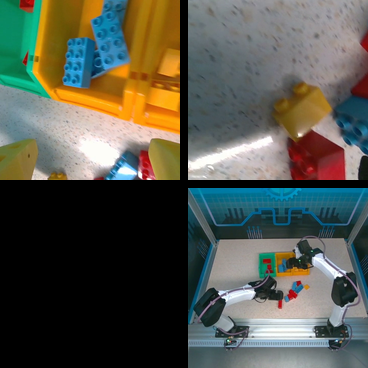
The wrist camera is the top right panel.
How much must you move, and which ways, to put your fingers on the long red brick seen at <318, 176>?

1.1 inches right, then 0.7 inches down, then 0.4 inches forward

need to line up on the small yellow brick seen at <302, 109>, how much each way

0.8 inches right, then 0.5 inches up

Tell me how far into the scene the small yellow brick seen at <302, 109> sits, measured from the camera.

4.6 inches

